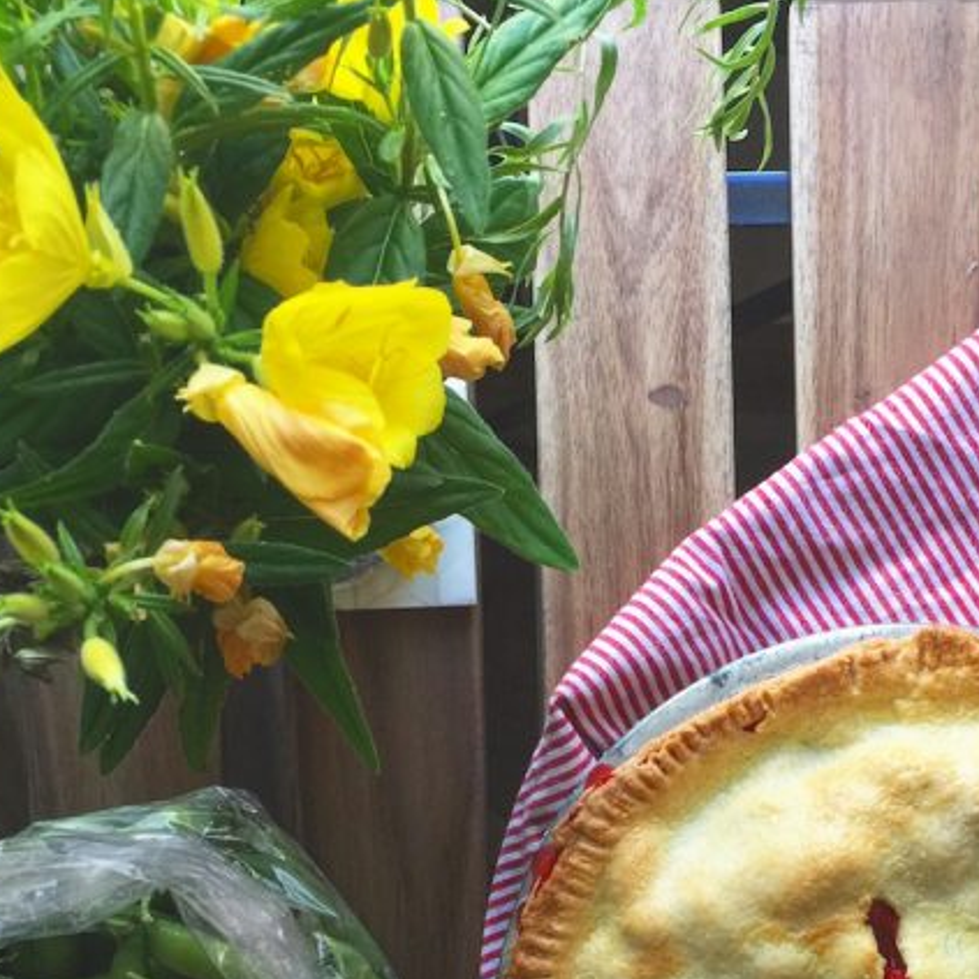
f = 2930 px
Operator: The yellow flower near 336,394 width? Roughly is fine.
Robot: I'd estimate 5 centimeters.
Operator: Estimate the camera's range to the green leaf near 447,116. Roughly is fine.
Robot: That's 68 centimeters.
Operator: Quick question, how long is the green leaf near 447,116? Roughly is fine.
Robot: Approximately 5 centimeters.
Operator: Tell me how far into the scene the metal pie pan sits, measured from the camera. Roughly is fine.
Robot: Maybe 90 centimeters.
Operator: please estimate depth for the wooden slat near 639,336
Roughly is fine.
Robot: About 95 centimeters from the camera.
